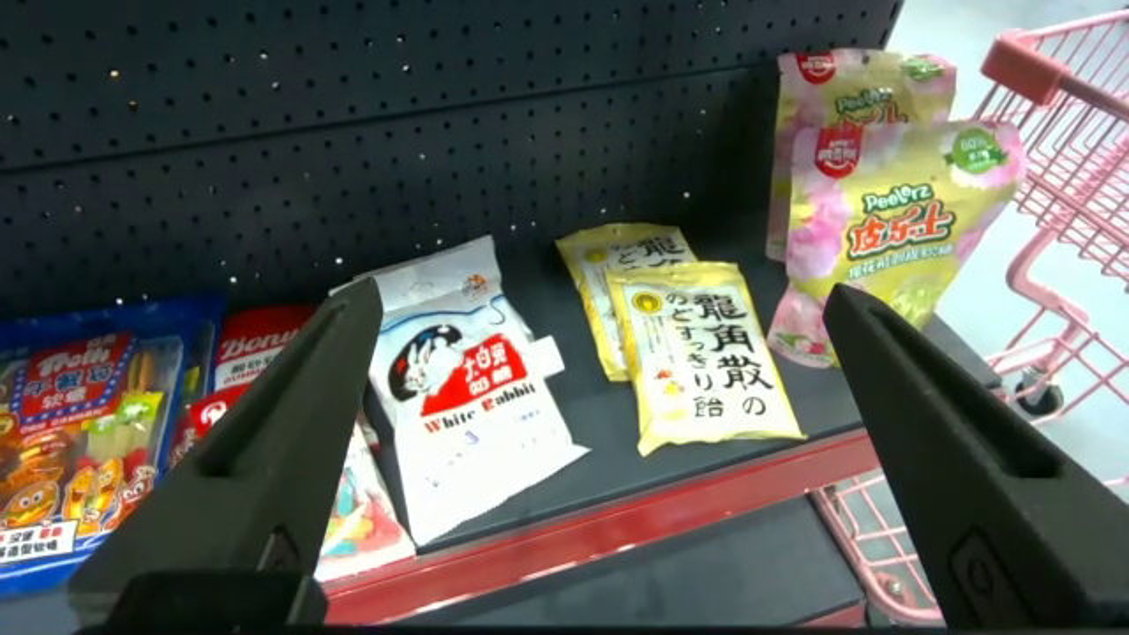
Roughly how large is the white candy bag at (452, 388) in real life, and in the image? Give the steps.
True size ≈ 20.8 cm
Edges: (397, 267), (503, 500)
Size in pixels = √((503 - 397)² + (500 - 267)²) = 256 px
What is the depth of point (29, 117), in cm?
39.5
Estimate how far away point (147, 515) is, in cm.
7.2
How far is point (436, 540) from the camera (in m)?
0.398
